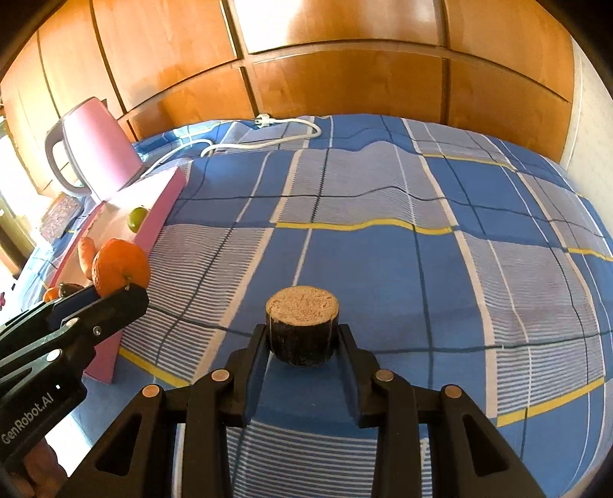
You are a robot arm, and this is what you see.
Looking at this image, is the cut cylinder too wide for a gripper whose fingers open to 0.82 inches?
Answer:
yes
Keeping the cut cylinder where it is, which way must the orange at (x=120, y=263) be moved to reach it, right or left?
Answer:
right
